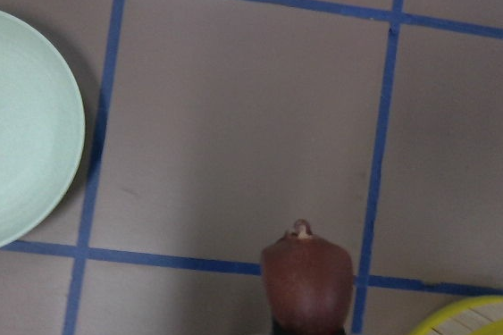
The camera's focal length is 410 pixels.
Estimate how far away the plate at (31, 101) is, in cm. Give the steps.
Real size ≈ 15.7 cm
Edges: (33, 29), (33, 228)
Apparent size = 228 - 29 = 199 px
Depth = focal length * real size / apparent size = 410 * 15.7 / 199 = 32.3 cm
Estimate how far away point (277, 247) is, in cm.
16.3
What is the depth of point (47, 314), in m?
0.343
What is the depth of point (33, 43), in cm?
33.3
